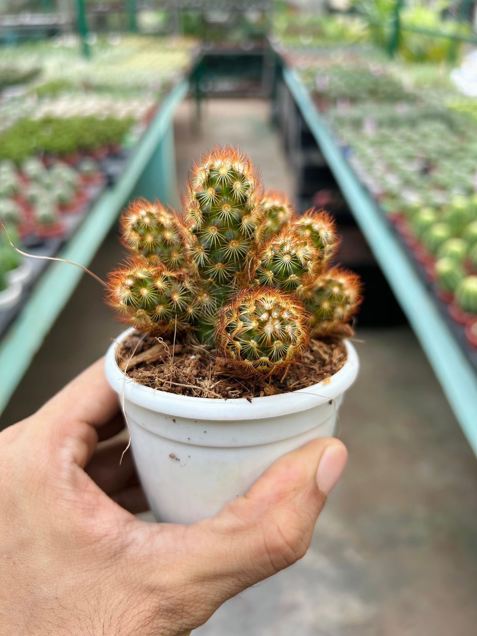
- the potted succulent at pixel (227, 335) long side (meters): 0.11
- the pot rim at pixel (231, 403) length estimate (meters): 0.07
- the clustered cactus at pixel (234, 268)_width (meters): 0.07
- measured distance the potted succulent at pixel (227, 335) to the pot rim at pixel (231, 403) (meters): 0.02
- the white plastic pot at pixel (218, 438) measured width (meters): 0.06
